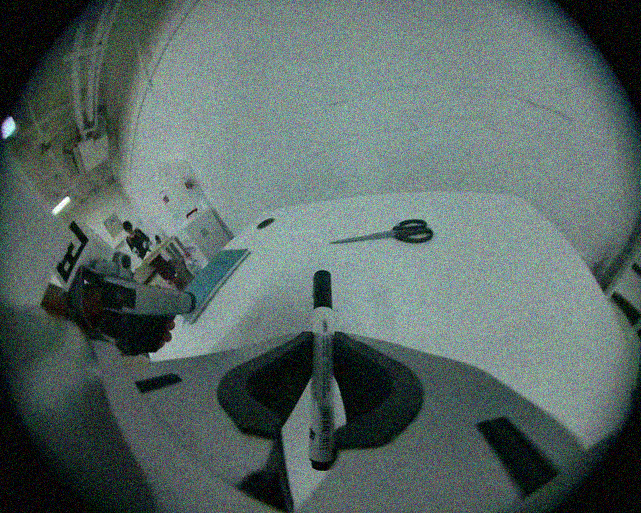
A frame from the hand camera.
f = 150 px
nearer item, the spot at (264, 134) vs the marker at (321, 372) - The marker at (321, 372)
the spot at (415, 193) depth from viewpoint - 35.1 centimeters
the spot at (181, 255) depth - 213.1 centimeters
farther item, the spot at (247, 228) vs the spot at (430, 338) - The spot at (247, 228)
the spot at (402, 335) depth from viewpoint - 13.3 centimeters
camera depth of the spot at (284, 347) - 8.3 centimeters
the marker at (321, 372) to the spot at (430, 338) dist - 11.0 centimeters
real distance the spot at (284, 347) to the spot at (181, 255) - 320.4 centimeters
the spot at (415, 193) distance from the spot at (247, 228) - 54.7 centimeters
